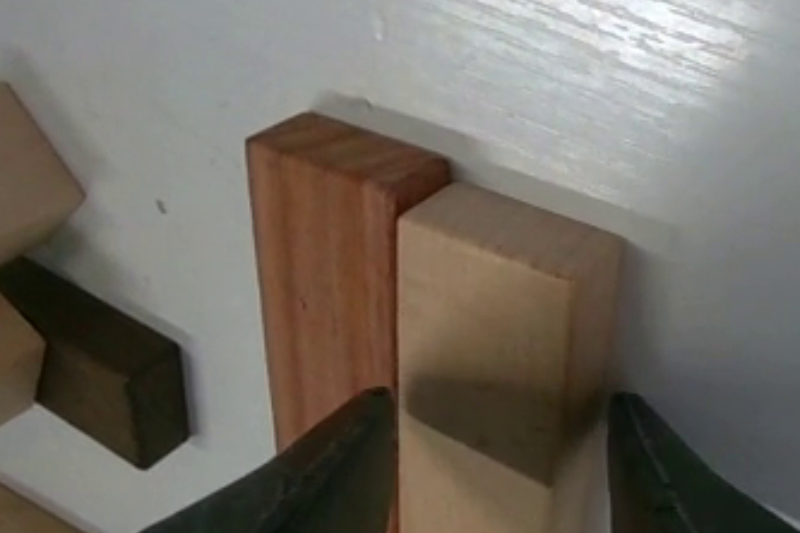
Is the tan block at (496, 356) the wrong answer to 'which is more to the right in this image, the tan block at (496, 356) or the reddish-brown block at (315, 301)?'
no
A vertical partition drawn in the image halfway between the reddish-brown block at (315, 301) and the tan block at (496, 356) splits the picture in two. Which part holds the reddish-brown block at (315, 301): right or left?
left
